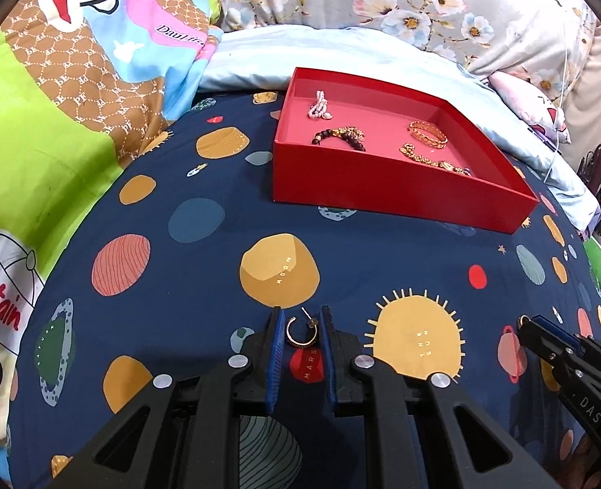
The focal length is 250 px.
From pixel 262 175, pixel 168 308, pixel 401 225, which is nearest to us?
pixel 168 308

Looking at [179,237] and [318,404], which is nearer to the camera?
[318,404]

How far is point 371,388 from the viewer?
0.061 m

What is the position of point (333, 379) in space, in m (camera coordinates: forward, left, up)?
(0.068, -0.010, -0.041)

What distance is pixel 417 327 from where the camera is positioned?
0.428 feet

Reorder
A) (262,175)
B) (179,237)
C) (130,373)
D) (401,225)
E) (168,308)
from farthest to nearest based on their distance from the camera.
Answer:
(262,175), (401,225), (179,237), (168,308), (130,373)

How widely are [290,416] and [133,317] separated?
0.327 ft

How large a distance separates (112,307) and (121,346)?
0.026 m

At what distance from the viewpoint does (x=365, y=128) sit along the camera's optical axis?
0.905 feet

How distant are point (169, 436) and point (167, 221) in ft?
0.488

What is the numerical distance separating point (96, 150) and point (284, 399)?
0.251m

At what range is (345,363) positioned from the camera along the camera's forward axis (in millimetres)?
75

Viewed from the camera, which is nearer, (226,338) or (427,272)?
(226,338)

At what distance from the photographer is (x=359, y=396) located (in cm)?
6.2

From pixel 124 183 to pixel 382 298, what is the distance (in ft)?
0.768

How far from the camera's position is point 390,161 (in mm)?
144

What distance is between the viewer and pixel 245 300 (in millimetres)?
131

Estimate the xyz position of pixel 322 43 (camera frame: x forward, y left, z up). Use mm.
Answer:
(596, -70, 627)

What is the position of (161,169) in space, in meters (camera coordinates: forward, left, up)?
(0.200, 0.129, 0.070)

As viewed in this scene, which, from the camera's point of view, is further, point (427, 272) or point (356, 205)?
point (356, 205)

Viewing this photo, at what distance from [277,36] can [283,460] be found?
942mm

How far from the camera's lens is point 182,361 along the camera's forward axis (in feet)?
0.347

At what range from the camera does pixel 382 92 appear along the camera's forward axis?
30.6 cm
